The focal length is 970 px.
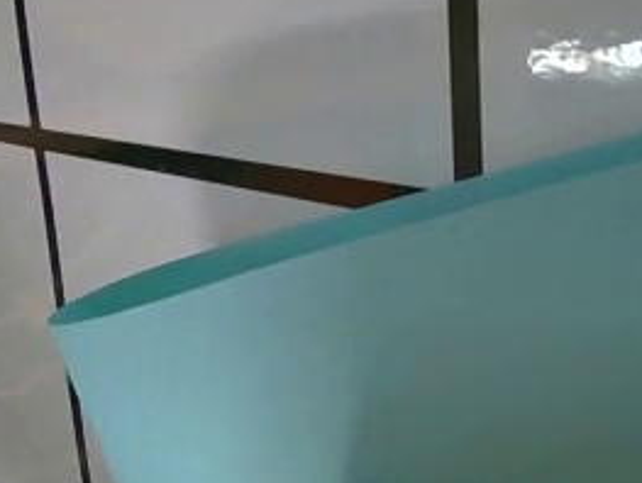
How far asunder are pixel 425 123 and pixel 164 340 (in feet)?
0.117

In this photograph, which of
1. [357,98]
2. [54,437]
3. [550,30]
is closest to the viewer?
[550,30]

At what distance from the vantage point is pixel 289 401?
0.091 metres

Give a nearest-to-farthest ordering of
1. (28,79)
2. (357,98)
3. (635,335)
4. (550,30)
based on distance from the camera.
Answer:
(635,335) < (550,30) < (357,98) < (28,79)

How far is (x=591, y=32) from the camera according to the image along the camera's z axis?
8.6 cm

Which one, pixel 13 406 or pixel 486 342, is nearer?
pixel 486 342

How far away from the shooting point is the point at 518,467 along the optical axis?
0.255 feet

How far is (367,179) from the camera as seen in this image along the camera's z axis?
112 mm

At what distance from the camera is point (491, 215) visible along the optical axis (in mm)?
71

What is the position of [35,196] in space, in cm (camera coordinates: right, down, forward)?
(-5.3, -0.8, 18.0)

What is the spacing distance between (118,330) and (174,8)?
52mm

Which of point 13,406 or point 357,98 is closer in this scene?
point 357,98

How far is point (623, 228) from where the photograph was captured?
0.066 metres

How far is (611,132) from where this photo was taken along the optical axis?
8.7 cm

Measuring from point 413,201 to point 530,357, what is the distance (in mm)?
23

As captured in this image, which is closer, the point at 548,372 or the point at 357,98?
the point at 548,372

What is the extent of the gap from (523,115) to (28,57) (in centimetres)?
10.6

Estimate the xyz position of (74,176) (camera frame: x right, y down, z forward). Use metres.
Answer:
(-0.043, -0.011, 0.167)

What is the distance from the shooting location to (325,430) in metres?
0.089

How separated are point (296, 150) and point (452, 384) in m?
0.050

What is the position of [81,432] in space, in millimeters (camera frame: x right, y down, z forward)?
(-47, 37, 190)

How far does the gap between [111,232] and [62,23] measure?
0.035 meters

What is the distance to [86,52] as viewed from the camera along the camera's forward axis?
0.505 feet
